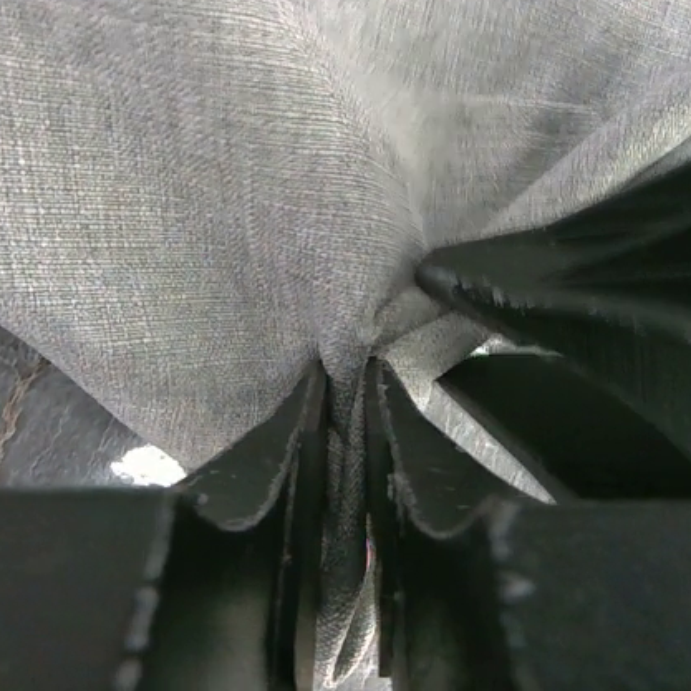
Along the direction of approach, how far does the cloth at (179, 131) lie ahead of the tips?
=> ~0.032 m
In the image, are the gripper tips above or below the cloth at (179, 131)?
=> below
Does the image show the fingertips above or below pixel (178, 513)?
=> above
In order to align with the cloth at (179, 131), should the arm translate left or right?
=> left
